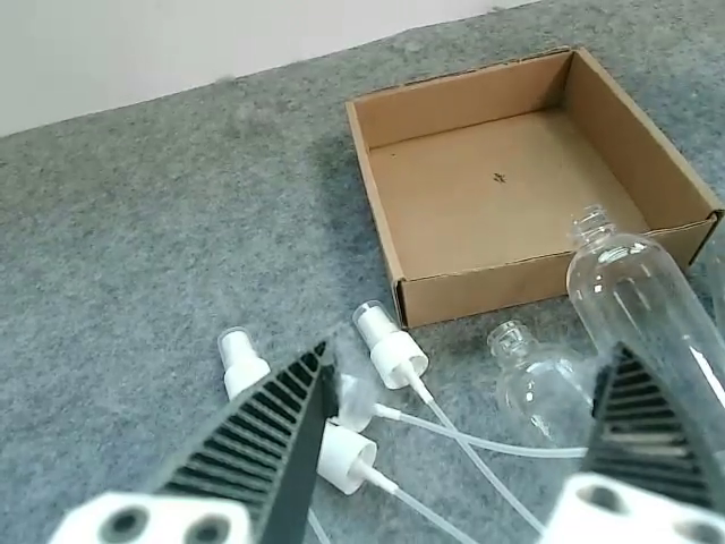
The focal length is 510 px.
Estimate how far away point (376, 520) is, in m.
0.206
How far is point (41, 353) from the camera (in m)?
0.281
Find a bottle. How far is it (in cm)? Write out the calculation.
Position in the image: (545, 385)
Edges: (537, 445), (542, 343)
Size in the image = √((542 − 537)² + (445 − 343)²) = 102 px
Physical size ≈ 4.8 cm
Depth = focal length × physical size ÷ size in the image = 510 × 4.8 ÷ 102 = 24.0 cm
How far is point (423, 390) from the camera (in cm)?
22.7
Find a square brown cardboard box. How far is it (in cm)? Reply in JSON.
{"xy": [482, 161], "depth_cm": 32.3}
